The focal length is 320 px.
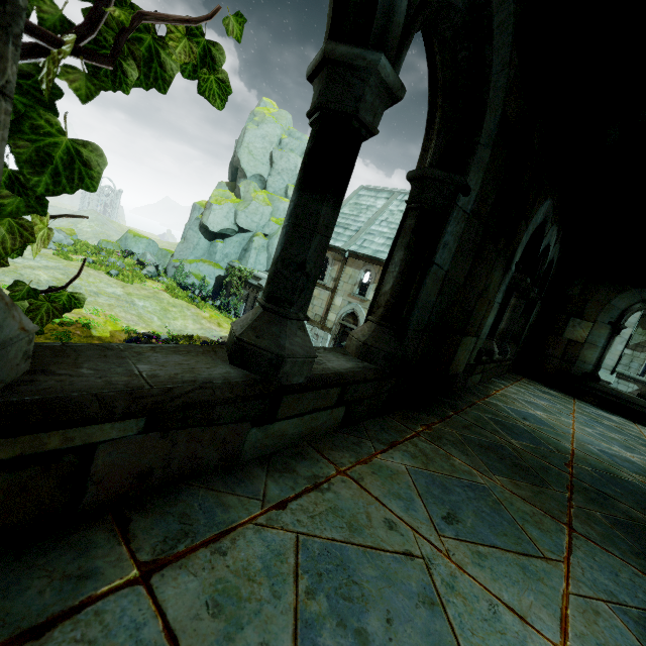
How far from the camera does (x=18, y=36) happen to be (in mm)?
613

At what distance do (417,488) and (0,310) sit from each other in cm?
164

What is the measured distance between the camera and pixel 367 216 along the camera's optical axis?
24.9m

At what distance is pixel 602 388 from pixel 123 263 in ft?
89.1

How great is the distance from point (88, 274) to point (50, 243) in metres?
6.33

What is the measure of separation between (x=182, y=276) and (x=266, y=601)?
99.2 ft

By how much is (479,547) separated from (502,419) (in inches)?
85.4

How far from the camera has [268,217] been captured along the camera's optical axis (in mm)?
30031

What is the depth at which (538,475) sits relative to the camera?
2.13 meters

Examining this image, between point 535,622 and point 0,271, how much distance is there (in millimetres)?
20729

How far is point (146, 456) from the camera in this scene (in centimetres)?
97

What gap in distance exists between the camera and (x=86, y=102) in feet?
2.61

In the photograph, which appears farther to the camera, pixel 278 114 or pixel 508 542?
pixel 278 114

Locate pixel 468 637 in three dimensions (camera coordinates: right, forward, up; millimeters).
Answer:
(411, 911, -887)

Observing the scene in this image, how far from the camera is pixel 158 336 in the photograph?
53.6 ft

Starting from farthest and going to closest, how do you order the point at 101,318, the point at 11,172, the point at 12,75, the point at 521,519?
the point at 101,318 → the point at 521,519 → the point at 11,172 → the point at 12,75

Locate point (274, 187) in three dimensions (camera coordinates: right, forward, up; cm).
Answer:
(-480, 3166, 1331)

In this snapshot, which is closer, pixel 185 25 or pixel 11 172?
pixel 11 172

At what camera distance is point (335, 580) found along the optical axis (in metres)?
0.95

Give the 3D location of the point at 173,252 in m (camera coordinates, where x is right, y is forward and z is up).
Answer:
(-14.73, 31.73, 6.89)

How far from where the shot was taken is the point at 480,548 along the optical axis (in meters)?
1.28

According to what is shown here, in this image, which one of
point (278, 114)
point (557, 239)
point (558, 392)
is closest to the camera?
point (557, 239)
